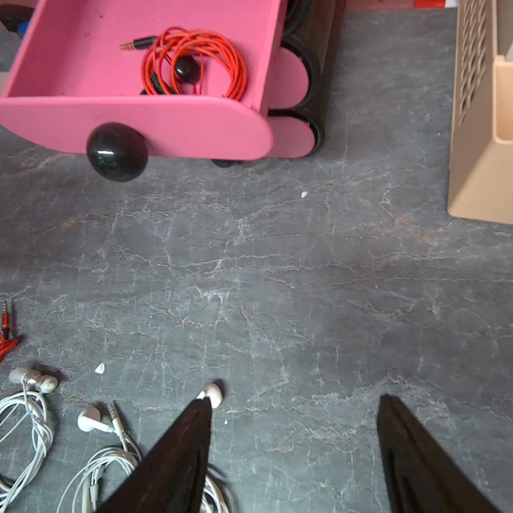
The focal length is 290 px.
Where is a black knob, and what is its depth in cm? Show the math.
Location: (117, 146)
Opposite edges: (108, 179), (126, 125)
Span in the image = √((126 − 108)² + (179 − 125)²) = 57 px
Physical span ≈ 3.0 cm
Depth = focal length × physical span ÷ span in the image = 290 × 3.0 ÷ 57 = 15.3 cm
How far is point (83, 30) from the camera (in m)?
0.216
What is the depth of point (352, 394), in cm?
21.9
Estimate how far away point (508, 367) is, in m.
0.210
